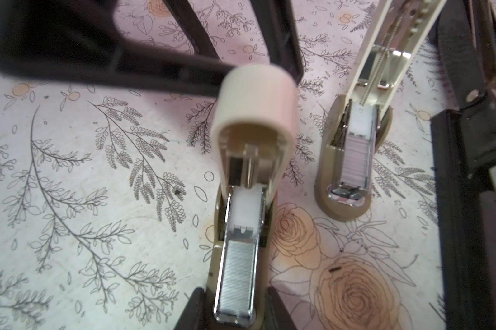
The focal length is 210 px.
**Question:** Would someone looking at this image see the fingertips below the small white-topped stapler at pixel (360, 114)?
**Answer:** Yes.

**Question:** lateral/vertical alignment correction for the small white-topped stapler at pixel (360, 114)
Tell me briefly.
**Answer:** Translate 7.1 cm to the right and 6.6 cm up.

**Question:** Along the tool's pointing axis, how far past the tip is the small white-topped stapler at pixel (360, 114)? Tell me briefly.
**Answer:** 5.7 cm ahead.

